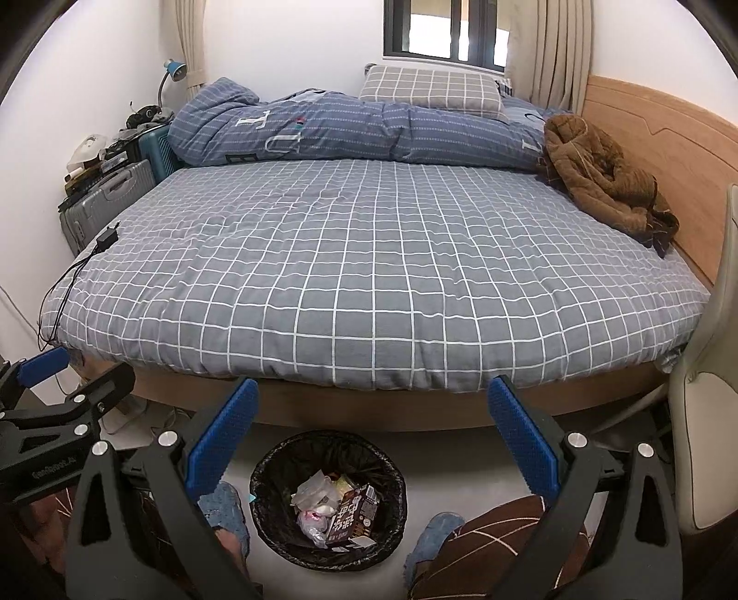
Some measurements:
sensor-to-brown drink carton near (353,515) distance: 44.2 cm
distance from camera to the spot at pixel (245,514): 53.8 cm
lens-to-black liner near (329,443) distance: 51.0 cm
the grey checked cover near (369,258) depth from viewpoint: 46.0 cm
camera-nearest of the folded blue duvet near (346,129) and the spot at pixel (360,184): the spot at pixel (360,184)
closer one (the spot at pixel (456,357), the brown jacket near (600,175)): the spot at pixel (456,357)
